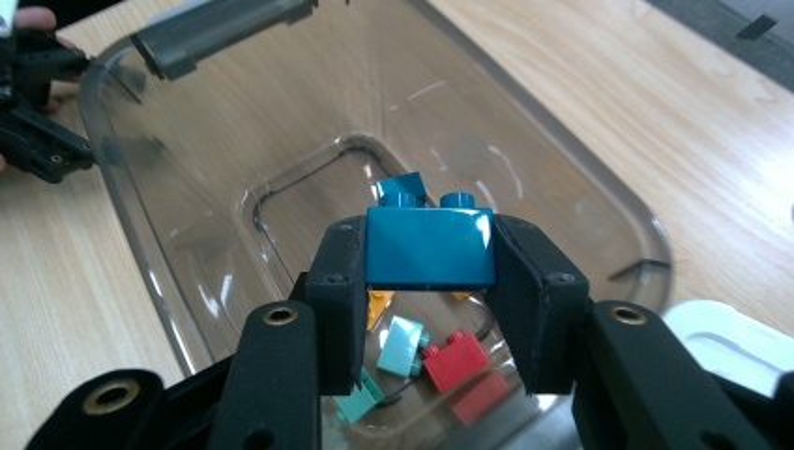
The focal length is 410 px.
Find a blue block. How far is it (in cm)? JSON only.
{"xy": [429, 246], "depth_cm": 9.6}
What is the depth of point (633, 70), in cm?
34.2
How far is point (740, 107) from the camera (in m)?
0.321
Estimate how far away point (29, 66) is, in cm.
28.2
